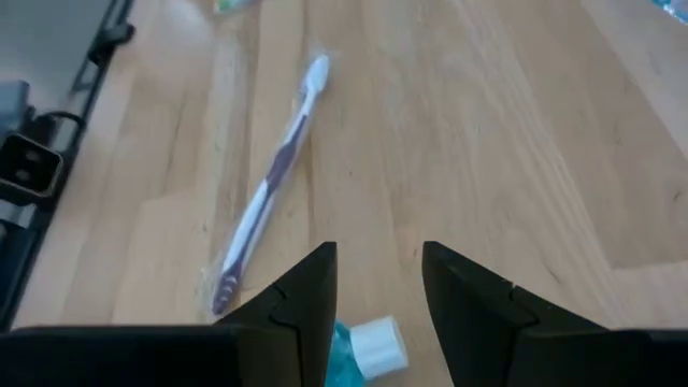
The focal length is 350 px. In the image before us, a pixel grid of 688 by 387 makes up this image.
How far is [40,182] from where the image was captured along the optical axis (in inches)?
11.19

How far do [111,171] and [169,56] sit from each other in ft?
0.43

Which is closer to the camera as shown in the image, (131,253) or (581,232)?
(581,232)

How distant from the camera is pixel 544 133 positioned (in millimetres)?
186

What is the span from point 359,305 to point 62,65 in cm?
46.1

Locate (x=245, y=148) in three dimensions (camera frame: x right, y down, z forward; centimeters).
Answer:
(-7.2, -3.4, 25.1)

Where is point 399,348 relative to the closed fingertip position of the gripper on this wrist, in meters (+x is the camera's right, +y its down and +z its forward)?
(0.012, 0.046, 0.037)

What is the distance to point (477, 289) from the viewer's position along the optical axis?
72 mm

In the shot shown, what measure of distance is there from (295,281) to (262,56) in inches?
10.40

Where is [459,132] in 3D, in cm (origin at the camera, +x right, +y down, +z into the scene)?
(6.7, -3.7, 20.3)

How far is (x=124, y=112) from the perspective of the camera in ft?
1.05

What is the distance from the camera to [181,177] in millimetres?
259

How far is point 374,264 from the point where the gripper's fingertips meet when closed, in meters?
0.08

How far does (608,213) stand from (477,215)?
0.06m

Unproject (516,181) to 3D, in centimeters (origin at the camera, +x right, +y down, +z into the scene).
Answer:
(8.9, -0.7, 18.0)

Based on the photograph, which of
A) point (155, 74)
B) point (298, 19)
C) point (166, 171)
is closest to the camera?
point (166, 171)

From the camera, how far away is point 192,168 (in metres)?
0.26

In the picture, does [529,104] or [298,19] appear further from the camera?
[298,19]

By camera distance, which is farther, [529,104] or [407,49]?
[407,49]

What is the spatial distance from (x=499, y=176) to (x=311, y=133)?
122mm

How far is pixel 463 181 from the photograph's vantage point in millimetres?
189

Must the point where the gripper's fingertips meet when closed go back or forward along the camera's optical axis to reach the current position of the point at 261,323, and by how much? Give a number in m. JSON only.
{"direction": "back", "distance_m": 0.051}

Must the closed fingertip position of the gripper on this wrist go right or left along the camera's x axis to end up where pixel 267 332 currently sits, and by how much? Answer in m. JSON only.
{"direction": "left", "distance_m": 0.020}

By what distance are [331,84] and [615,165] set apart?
0.586 ft

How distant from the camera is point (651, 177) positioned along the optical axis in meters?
0.16

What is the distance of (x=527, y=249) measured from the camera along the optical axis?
0.16m

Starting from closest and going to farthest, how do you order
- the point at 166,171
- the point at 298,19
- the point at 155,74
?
the point at 166,171 < the point at 298,19 < the point at 155,74
